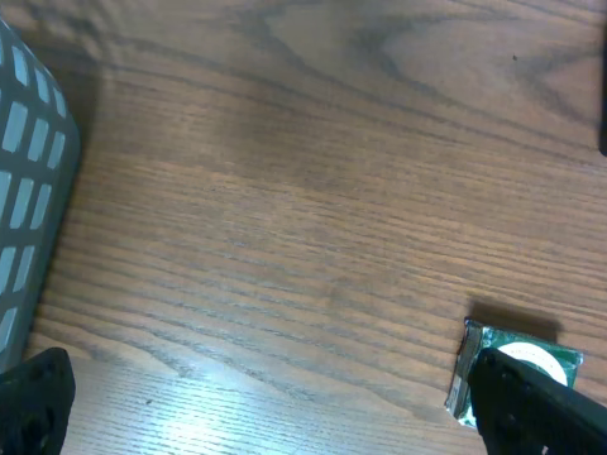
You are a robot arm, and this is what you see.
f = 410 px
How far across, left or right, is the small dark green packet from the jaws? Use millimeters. 176 millimetres to the right.
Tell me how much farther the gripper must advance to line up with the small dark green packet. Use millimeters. 117 millimetres forward.
